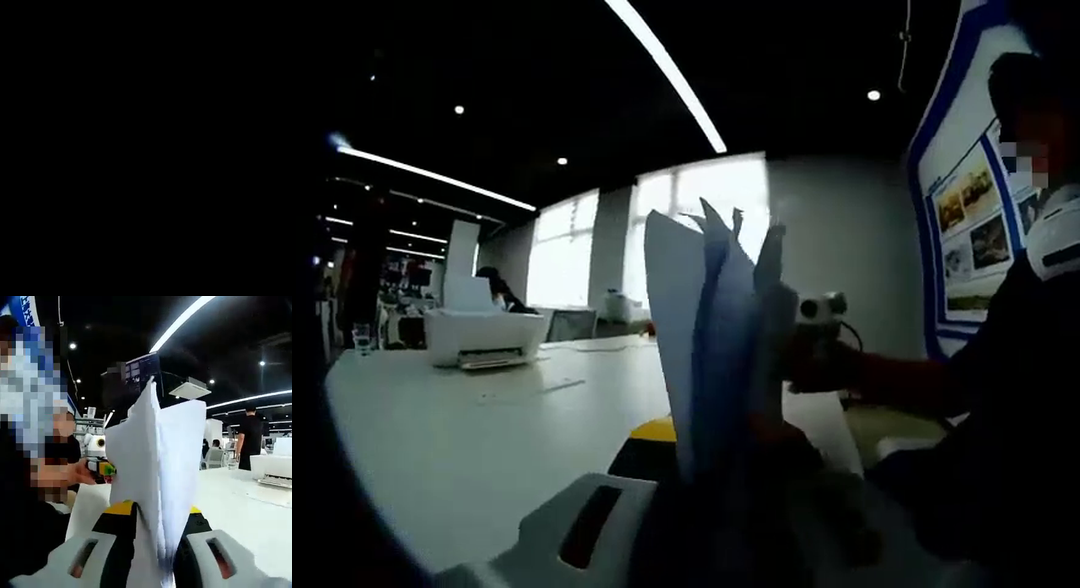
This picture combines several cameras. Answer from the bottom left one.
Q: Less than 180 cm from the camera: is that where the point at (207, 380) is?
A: no
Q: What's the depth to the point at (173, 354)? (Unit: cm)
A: about 225.1 cm
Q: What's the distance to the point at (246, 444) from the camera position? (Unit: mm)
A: about 1351 mm
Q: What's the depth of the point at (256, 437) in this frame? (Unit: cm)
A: about 124.7 cm
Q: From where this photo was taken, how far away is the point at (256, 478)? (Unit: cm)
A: about 52.7 cm
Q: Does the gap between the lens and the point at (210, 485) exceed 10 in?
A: yes
